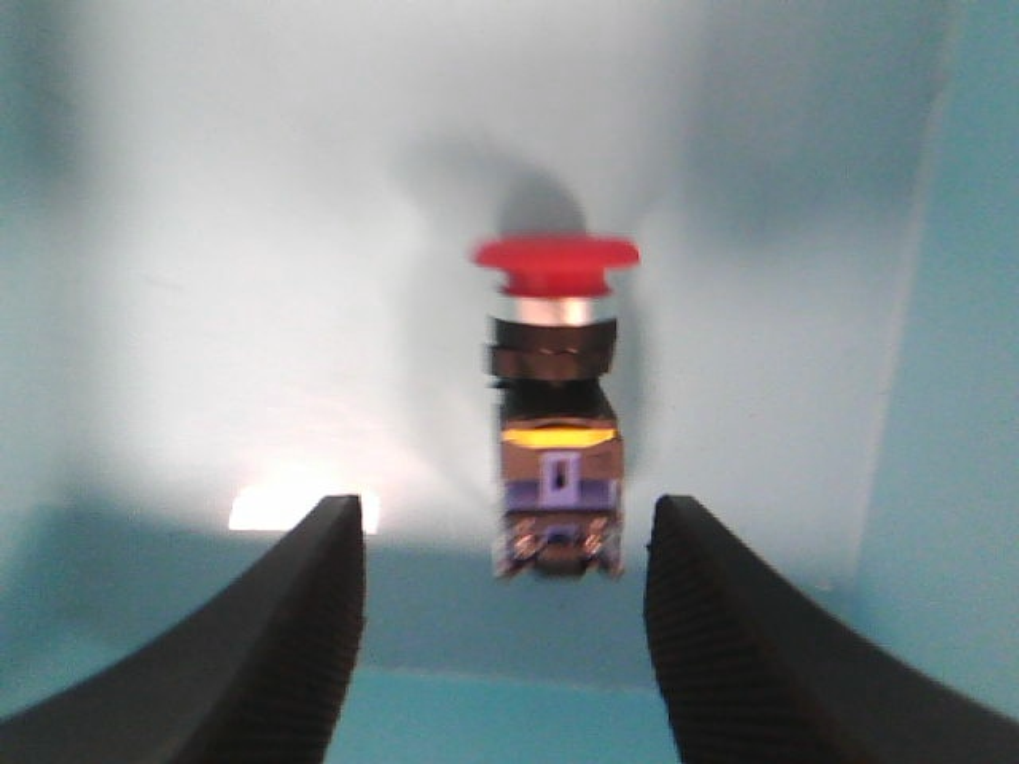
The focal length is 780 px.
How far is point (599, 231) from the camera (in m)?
0.211
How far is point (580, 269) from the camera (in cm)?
17.8
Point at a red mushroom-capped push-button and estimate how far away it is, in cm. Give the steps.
Pixel: (546, 266)
Edges: (483, 266), (629, 266)
Span in pixels = 629 - 483 = 146 px
True span ≈ 3.4 cm
Depth = focal length · true span / span in pixels = 780 · 3.4 / 146 = 18.2 cm
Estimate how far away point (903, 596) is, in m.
0.205
